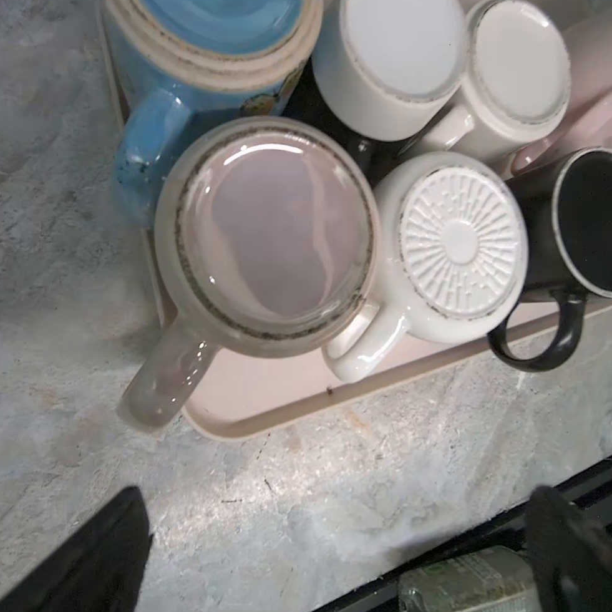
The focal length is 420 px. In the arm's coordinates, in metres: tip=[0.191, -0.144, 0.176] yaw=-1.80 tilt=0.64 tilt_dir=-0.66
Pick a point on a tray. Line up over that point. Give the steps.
Tray: pixel (252, 394)
Going straight down, the gripper lands at: (245, 390)
Offset right in the image ≈ 0.005 m
Offset up in the image ≈ -0.002 m
Image right, in the arm's axes = (cos(yaw), sin(yaw)) = (cos(-1.80), sin(-1.80)) = (-0.227, -0.974)
Image up, in the arm's axes = (-sin(yaw), cos(yaw)) = (0.974, -0.227)
Move = offset right × image right + offset up × image up = 0.005 × (-0.227, -0.974) + (-0.002) × (0.974, -0.227) = (-0.003, -0.004) m
Target = tip + move = (0.191, -0.144) + (-0.003, -0.004) = (0.188, -0.148) m
Length of the move = √((-0.003)² + (-0.004)²) = 0.005 m
Lined up before moving (within 0.02 m)? 0.005 < 0.02, so yes
